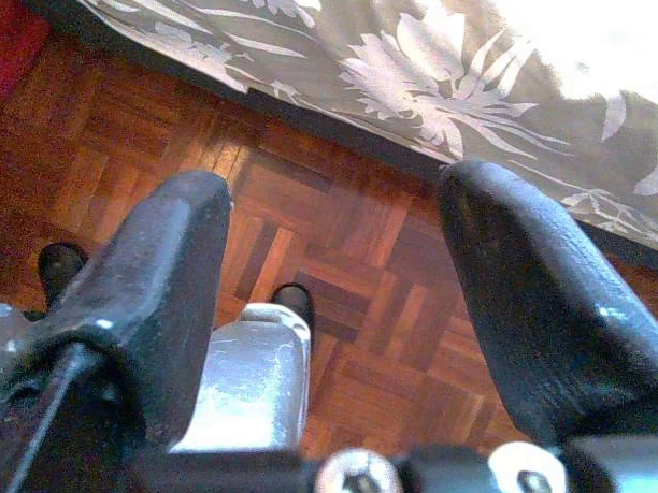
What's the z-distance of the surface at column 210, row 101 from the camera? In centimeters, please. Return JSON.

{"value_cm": 65.2}

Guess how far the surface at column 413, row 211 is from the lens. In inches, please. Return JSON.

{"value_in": 26.6}

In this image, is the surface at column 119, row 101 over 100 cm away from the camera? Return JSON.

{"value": false}

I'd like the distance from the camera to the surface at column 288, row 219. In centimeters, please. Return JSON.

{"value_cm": 66.7}

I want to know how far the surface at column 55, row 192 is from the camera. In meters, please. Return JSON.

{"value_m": 0.645}

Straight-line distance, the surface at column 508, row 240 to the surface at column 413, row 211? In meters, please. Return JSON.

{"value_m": 0.618}

